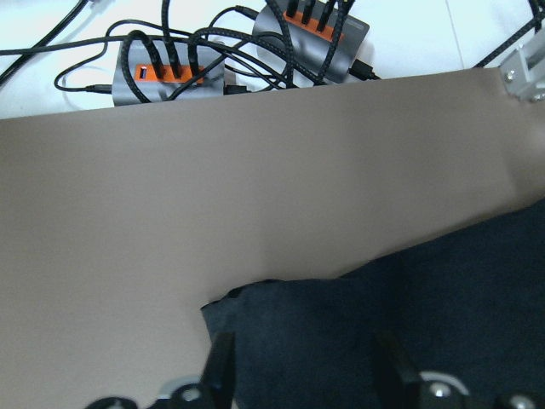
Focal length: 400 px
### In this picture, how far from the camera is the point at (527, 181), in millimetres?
241 mm.

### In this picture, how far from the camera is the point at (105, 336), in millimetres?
217 mm.

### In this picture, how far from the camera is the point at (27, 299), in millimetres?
223 mm.

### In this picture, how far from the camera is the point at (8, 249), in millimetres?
231 mm.

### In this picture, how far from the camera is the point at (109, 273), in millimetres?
225 mm.

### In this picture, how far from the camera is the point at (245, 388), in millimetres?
202 mm.

